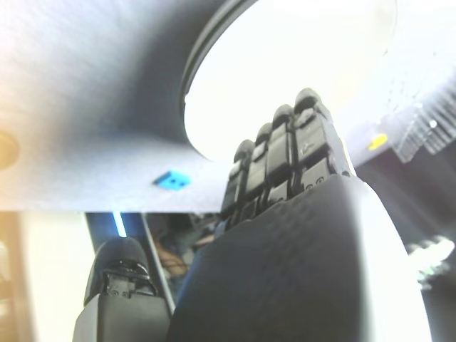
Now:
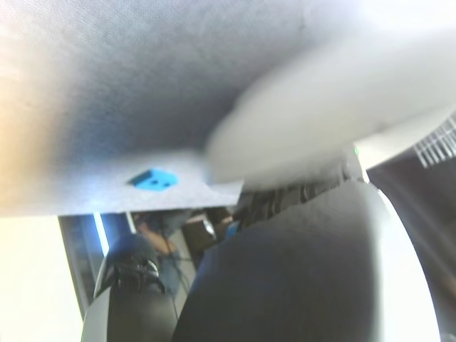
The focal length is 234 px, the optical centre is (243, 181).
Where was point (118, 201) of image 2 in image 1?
[144, 201]
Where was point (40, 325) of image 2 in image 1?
[75, 324]
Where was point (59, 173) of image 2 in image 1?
[106, 171]
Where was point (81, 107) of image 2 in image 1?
[128, 119]
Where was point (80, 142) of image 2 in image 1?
[123, 145]
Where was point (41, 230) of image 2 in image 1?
[74, 241]
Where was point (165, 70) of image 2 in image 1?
[180, 92]
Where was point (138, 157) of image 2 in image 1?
[161, 158]
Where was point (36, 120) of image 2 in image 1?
[100, 128]
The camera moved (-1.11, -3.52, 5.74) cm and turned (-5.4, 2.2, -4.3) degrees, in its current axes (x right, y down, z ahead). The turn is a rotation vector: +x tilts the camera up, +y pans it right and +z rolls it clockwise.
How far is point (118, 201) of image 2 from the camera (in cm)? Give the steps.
Match in image 1: (144, 201)
Lens distortion: small
With the camera's turn undone = (144, 201) rotated by (5.4, -2.2, 4.3) degrees = (133, 171)
Shift in y = 171 - 201 = -30 px
Pixels from centre = 171 - 181 = -10 px
Depth = (focal length * move down - pixels from centre * move ahead) / shift = (234 * (-3.52) - (-10) * 5.74) / (-30) = (-823.68 - (-57.4)) / (-30) = -766.28 / (-30) = 25.5 cm
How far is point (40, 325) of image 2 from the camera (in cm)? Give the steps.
Match in image 1: (75, 324)
Lens distortion: too large to triangulate
Depth ≈ 34.3 cm
